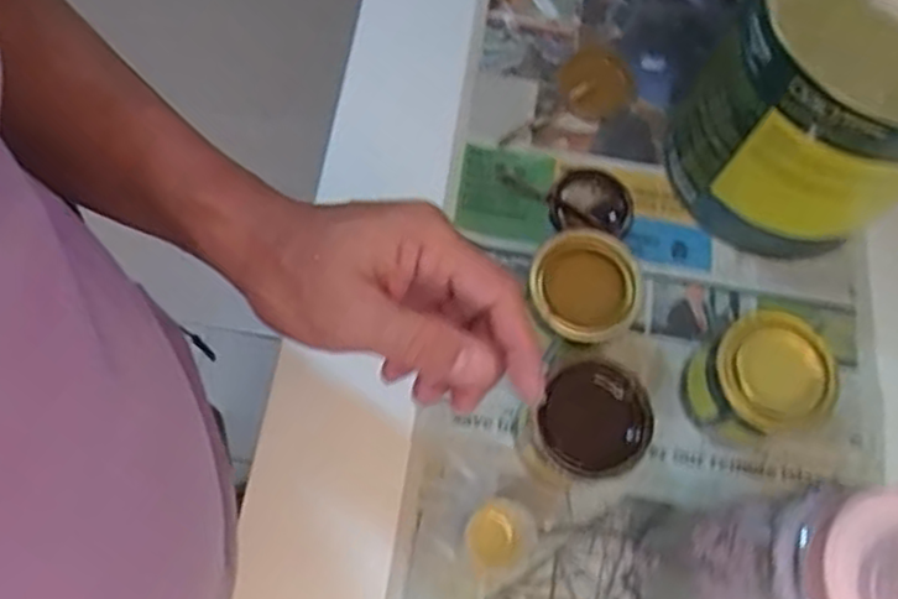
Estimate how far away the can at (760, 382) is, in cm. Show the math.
Edge pixels: (680, 382), (839, 382)
Physical span ≈ 10.3 cm
Span in the image = 839 − 680 = 159 px
Focal length ≈ 830 px
Depth = focal length × physical span ÷ span in the image = 830 × 10.3 ÷ 159 = 53.8 cm
